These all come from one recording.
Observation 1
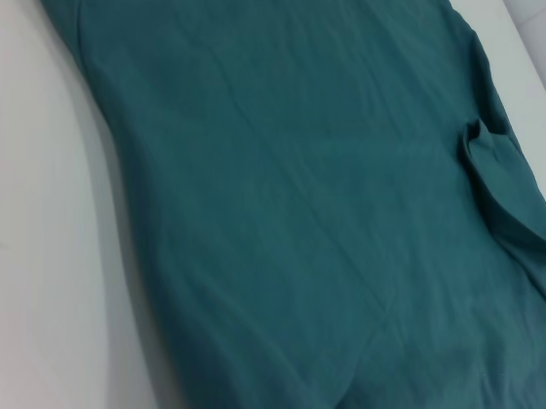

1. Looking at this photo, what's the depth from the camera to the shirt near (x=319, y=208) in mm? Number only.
308
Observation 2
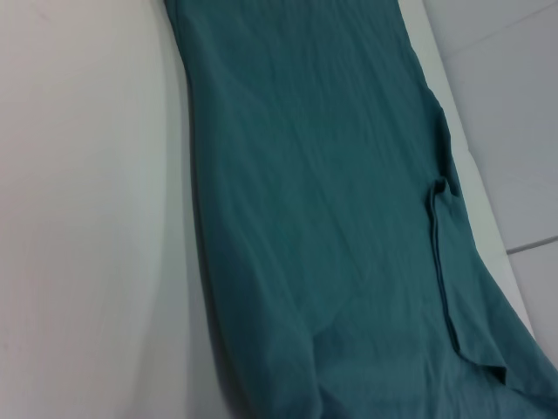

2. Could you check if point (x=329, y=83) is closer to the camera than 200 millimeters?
No
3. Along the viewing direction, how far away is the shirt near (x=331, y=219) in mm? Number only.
324
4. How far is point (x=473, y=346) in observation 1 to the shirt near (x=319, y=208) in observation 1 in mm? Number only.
137
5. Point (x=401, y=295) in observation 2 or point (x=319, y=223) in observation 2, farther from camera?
point (x=401, y=295) in observation 2
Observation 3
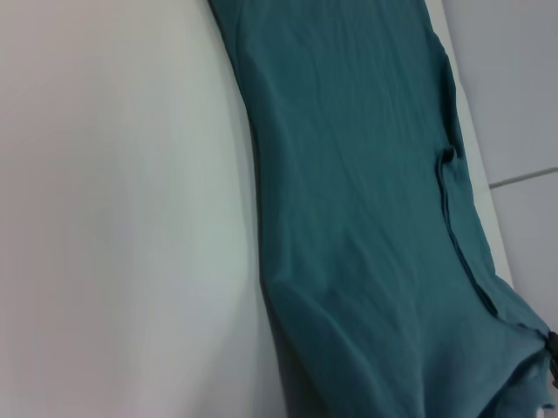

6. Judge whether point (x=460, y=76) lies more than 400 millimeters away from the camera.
Yes
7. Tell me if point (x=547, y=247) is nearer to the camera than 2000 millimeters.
Yes
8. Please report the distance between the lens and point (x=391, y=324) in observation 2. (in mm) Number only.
343
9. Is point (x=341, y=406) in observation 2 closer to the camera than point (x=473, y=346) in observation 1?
Yes
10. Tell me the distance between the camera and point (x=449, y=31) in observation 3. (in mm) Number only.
931
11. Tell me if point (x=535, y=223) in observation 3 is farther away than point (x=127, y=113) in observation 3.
Yes
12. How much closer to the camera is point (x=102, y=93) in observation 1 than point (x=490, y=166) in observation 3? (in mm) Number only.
631
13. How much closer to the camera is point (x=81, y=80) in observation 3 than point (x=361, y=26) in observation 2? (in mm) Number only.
375
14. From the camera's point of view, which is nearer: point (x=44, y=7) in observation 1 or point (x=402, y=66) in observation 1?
point (x=44, y=7) in observation 1
